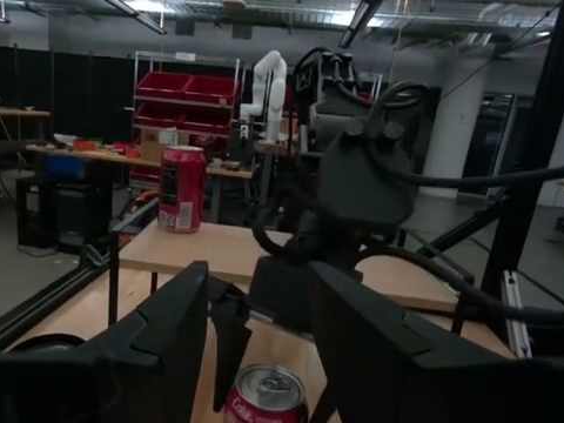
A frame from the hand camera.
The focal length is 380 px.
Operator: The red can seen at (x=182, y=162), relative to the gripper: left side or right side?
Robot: Left.
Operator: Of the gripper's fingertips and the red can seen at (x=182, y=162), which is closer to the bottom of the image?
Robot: The gripper's fingertips.
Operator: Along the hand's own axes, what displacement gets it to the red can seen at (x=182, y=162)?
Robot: 73 millimetres left / 59 millimetres down / 434 millimetres forward.
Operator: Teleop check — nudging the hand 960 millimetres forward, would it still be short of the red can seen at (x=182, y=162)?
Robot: No.
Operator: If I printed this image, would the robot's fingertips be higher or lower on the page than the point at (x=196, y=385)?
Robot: Higher.
